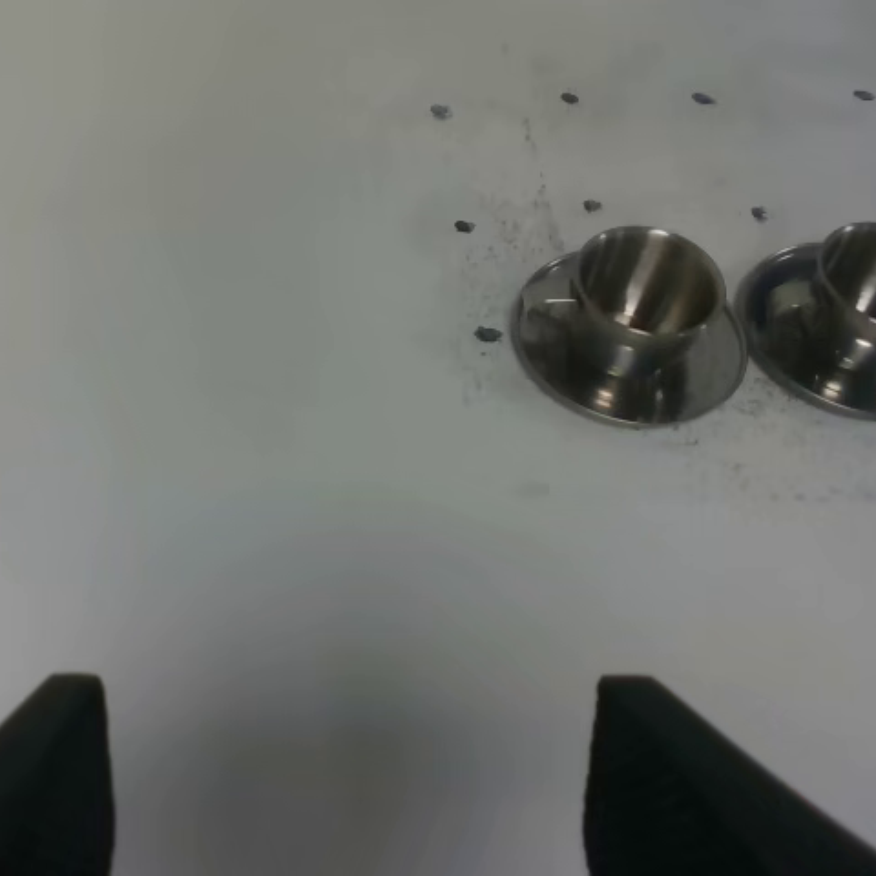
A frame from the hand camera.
Align with the cup at (646, 287): left or right?
right
tcp to the cup at (646, 287) along the approach axis, how far
Answer in cm. Just the number.
33.6
